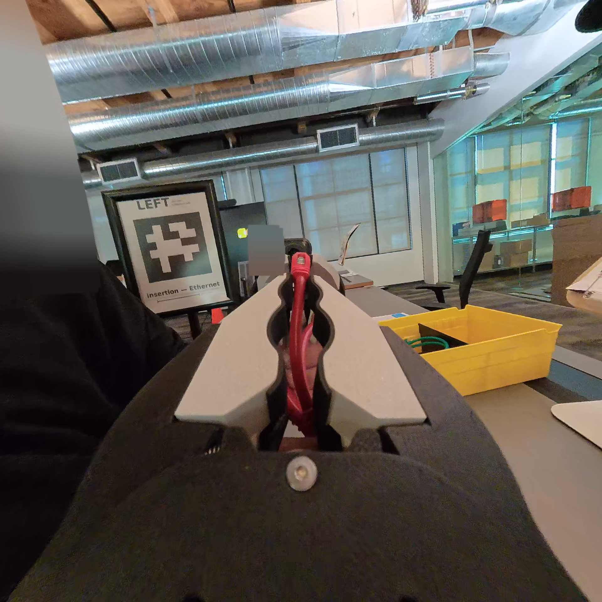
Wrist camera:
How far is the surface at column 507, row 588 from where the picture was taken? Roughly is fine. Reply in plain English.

In camera coordinates, the surface at column 507, row 588 has a depth of 4 centimetres.

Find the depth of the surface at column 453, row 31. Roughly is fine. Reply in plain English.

The estimated depth of the surface at column 453, row 31 from the camera is 238 centimetres.

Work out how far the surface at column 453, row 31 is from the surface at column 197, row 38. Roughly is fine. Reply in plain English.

The actual distance between the surface at column 453, row 31 and the surface at column 197, row 38 is close to 234 centimetres.

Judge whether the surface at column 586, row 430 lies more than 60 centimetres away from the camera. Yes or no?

No.

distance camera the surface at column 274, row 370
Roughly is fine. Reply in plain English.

From the viewpoint of this photo, the surface at column 274, row 370 is 8 centimetres away.

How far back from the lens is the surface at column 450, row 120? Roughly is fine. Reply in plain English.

The range from the camera to the surface at column 450, row 120 is 410 centimetres.

